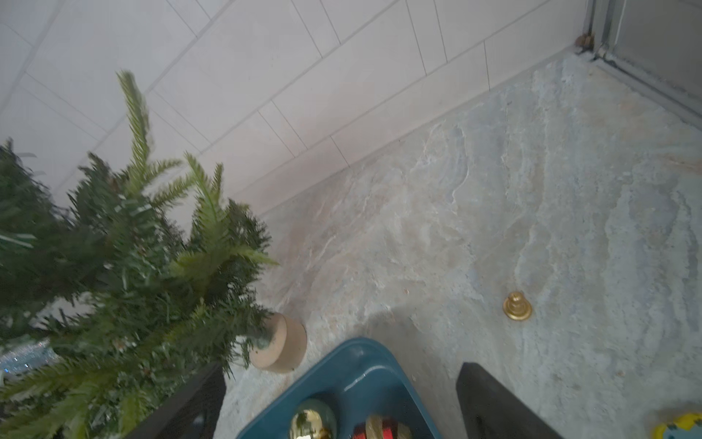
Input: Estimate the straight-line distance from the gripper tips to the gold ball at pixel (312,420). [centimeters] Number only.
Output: 24.3
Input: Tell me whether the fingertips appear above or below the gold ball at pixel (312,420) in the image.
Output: above
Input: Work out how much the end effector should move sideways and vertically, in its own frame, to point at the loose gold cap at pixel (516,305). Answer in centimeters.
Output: right: 18.0 and down: 9.0
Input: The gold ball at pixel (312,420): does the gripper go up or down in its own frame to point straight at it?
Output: down
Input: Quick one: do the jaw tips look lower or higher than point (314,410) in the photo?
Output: higher
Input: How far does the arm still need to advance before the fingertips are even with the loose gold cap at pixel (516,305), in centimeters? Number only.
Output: 13.3
